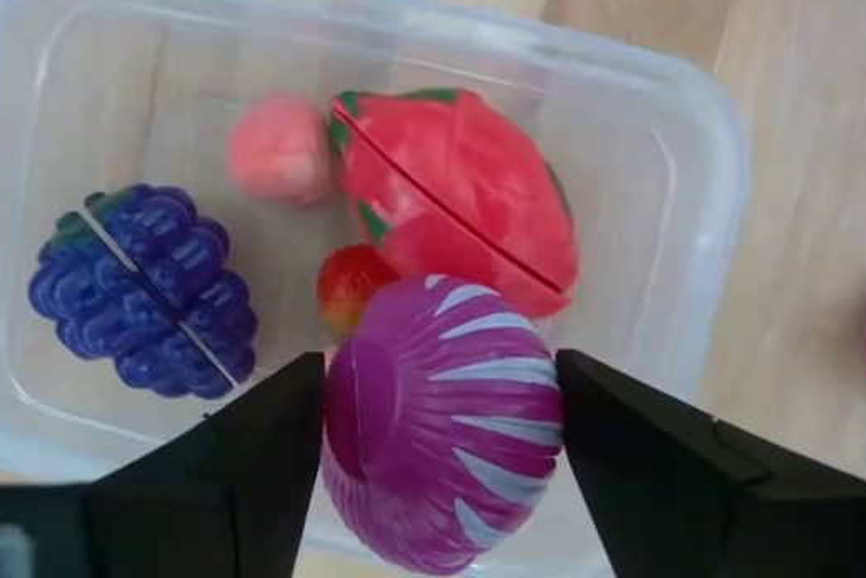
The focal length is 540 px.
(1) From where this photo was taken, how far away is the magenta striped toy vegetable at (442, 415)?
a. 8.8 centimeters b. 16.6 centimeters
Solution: a.
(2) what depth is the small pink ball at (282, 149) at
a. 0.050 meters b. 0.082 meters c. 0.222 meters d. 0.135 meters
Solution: d.
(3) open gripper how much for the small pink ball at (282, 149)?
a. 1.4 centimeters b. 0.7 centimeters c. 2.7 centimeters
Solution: c.
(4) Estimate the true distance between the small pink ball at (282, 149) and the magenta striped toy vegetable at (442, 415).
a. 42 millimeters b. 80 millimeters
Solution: b.
